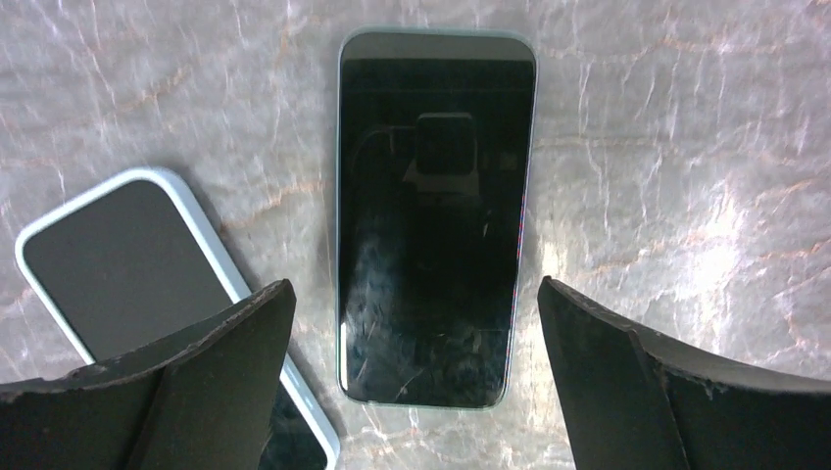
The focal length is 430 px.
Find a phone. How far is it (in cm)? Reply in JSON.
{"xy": [437, 88], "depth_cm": 15.1}
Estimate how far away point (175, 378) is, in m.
0.075
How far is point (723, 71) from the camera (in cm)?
15.1
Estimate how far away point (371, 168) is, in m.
0.157
